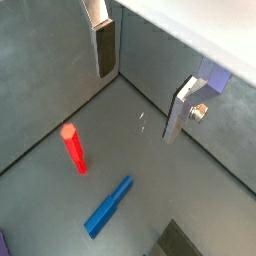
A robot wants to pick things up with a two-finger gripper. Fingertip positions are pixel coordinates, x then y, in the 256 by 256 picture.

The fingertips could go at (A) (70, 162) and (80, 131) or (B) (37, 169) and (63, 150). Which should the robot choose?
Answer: A

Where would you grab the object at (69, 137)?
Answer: [[60, 153], [85, 138]]

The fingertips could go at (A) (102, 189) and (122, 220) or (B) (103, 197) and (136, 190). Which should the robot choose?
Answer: A

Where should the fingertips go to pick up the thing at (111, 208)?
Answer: [[103, 194], [119, 217]]

